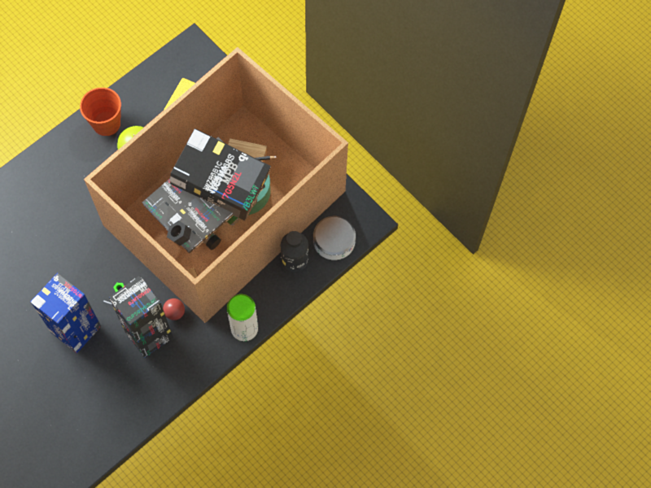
<question>Looking at this photo, what's the depth of the box at (141, 316)?
A) 2.1 m B) 4.2 m</question>
<answer>A)</answer>
<question>Which is nearest the camera out of the bottle at (294, 251) and the surface at (643, 436)?
A) the bottle at (294, 251) B) the surface at (643, 436)</question>
<answer>A)</answer>
<question>Tell which is farther away: the nut at (175, 232) or the surface at (604, 23).
A) the surface at (604, 23) B) the nut at (175, 232)</question>
<answer>A)</answer>
<question>Let me know how far beyond the surface at (80, 316) the surface at (139, 477) sits along the viewing direction.
A) 0.4 m B) 0.3 m C) 0.5 m D) 0.7 m</question>
<answer>D)</answer>
<question>am i right that the surface at (310, 353) is further from camera than the surface at (157, 98)
A) Yes B) No</question>
<answer>A)</answer>
